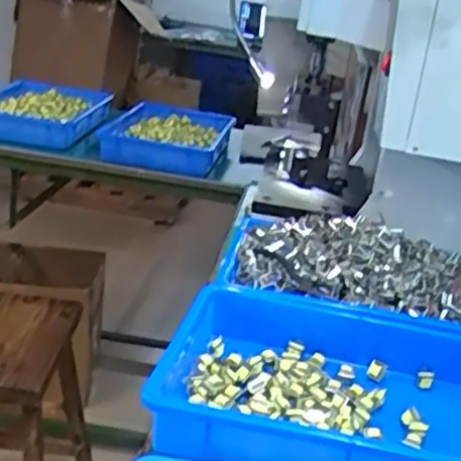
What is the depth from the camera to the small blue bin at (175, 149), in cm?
163.2
